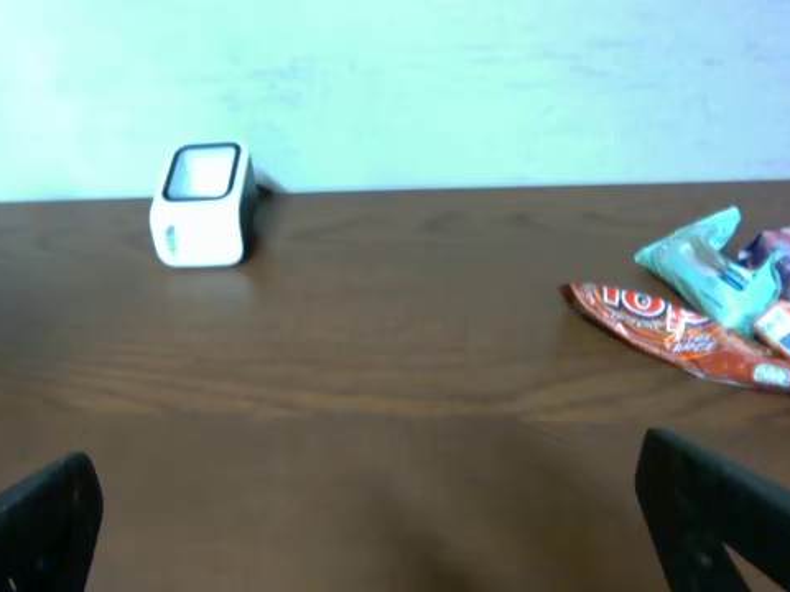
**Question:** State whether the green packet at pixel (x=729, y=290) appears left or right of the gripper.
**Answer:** right

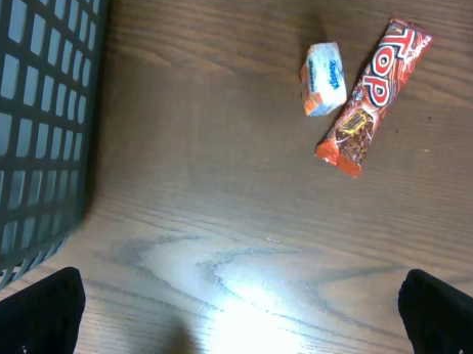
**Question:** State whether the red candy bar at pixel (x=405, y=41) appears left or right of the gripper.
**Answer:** right

